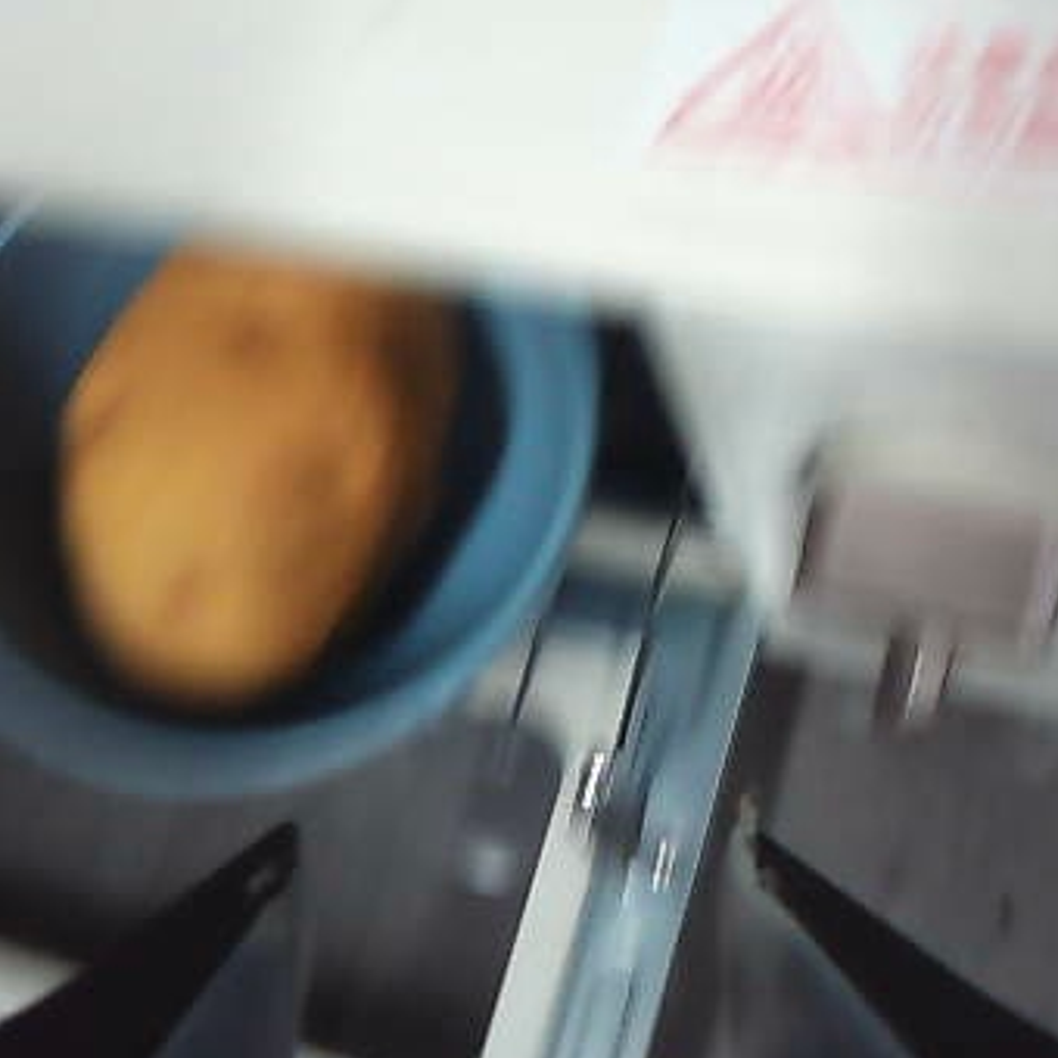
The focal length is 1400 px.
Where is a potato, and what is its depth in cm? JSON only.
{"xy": [259, 409], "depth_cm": 22.1}
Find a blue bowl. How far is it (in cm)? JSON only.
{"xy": [38, 297], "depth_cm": 25.7}
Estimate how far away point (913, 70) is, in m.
0.145
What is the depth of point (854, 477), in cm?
18.5
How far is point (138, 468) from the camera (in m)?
0.224
